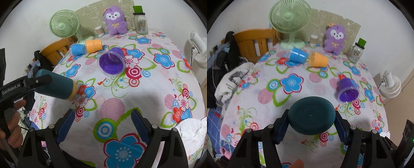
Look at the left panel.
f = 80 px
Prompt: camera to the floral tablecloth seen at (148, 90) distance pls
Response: In this image, the depth of the floral tablecloth seen at (148, 90) is roughly 16.8 centimeters.

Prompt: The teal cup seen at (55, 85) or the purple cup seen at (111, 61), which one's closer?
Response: Of the purple cup seen at (111, 61) and the teal cup seen at (55, 85), the shallower in depth is the teal cup.

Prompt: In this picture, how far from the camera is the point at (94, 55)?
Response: Seen from the camera, the point at (94, 55) lies at a depth of 33.9 centimeters.

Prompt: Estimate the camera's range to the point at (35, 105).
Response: The range from the camera to the point at (35, 105) is 30.8 centimeters.

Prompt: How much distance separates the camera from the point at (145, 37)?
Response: In this image, the depth of the point at (145, 37) is roughly 32.0 centimeters.

